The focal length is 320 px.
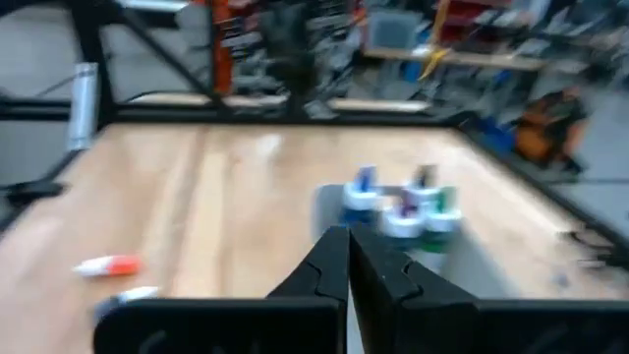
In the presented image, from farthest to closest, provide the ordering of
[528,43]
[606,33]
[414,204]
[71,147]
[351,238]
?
[606,33] > [528,43] > [71,147] > [414,204] > [351,238]

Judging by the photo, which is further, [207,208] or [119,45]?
[119,45]

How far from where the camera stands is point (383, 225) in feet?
0.894

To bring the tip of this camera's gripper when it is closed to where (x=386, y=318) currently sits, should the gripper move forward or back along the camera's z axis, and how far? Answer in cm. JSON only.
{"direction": "back", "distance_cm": 4.6}

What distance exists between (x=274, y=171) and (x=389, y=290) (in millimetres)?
450

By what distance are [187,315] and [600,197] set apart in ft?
9.707

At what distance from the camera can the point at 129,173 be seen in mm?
456

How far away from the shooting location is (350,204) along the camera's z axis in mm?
295

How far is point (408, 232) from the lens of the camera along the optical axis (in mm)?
265

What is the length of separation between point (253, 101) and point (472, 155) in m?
0.475

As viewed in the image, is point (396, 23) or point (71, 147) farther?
point (396, 23)

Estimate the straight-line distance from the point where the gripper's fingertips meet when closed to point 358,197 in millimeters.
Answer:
182

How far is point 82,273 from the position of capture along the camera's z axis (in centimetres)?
30.4

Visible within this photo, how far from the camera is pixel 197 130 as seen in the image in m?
0.600

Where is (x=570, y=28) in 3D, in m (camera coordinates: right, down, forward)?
(2.950, -1.749, 3.664)

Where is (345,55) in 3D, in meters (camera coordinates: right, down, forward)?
(0.193, -0.815, 2.103)

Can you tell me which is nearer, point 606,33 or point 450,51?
point 450,51

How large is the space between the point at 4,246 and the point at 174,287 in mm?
188

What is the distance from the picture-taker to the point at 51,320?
0.861 ft

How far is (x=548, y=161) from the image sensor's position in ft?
8.116

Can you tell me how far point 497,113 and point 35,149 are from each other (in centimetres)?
319.3

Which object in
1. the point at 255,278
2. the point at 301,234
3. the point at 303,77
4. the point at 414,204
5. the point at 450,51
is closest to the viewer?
the point at 414,204

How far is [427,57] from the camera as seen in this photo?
215.1 cm

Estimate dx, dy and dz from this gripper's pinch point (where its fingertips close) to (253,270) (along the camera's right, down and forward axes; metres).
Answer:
(-0.076, 0.076, 0.219)

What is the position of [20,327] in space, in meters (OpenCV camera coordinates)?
(-0.238, 0.120, 0.254)

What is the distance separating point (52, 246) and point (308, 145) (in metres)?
0.395

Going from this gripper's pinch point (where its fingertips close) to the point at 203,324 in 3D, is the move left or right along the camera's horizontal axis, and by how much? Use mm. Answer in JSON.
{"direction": "left", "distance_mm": 23}
